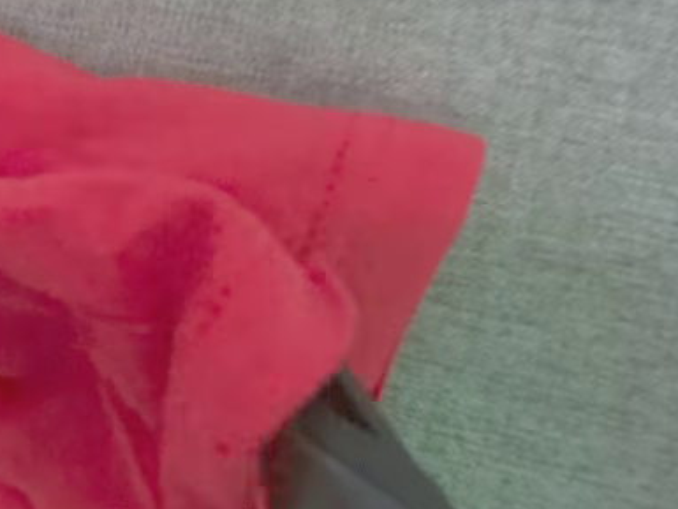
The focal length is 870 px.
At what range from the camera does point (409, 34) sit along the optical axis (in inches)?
5.47

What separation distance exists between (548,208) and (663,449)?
38 mm

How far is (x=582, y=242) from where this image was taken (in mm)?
144

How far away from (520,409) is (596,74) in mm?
50

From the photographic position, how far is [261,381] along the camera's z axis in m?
0.092

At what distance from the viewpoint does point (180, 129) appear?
119 millimetres

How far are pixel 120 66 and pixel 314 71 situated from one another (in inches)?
1.18

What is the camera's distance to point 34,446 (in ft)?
0.388

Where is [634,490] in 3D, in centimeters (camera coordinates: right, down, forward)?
(4.0, 3.3, 14.7)

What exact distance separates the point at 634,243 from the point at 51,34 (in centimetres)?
9.2

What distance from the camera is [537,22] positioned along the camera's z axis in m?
0.141

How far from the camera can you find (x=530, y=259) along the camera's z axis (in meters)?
0.143

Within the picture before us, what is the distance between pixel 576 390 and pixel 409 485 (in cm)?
6.6

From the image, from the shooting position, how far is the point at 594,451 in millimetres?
146

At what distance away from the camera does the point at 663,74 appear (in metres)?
0.144

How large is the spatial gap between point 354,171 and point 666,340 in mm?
53

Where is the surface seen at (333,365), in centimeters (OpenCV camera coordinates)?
(-0.1, 1.1, 9.5)

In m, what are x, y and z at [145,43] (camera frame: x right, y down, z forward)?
(-0.029, -0.033, 0.134)
